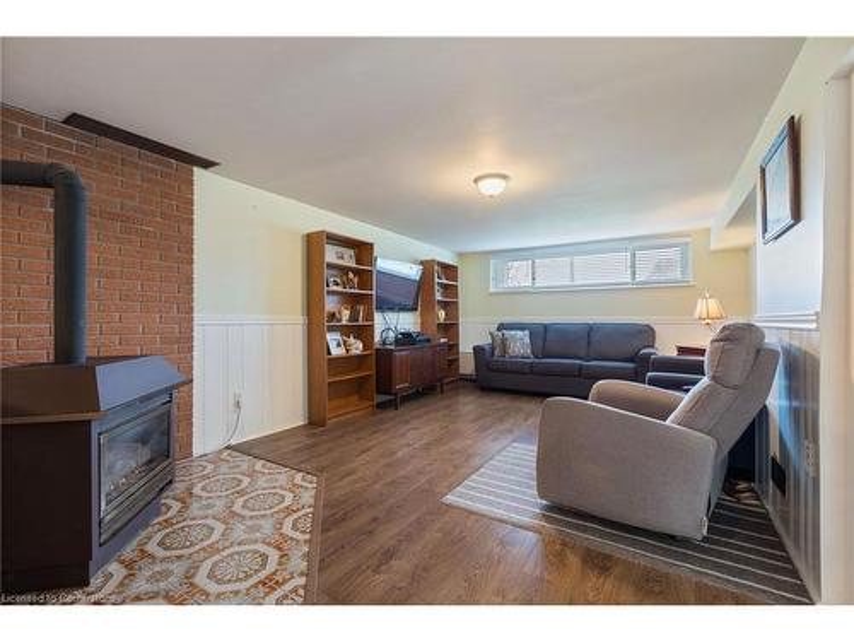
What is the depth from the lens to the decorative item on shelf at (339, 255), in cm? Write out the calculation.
Opposite edges: (325, 252), (356, 257)
True size parallel to the image plane ≈ 31.5 cm
Apparent size = √((356 - 325)² + (257 - 252)²) = 31 px
Focal length ≈ 390 px
Distance = focal length · true size / apparent size = 390 · 31.5 / 31 = 396.3 cm
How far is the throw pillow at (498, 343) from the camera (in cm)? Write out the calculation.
Opposite edges: (496, 330), (500, 357)
True size parallel to the image plane ≈ 37.3 cm
Apparent size = √((500 - 496)² + (357 - 330)²) = 27 px
Distance = focal length · true size / apparent size = 390 · 37.3 / 27 = 538.8 cm
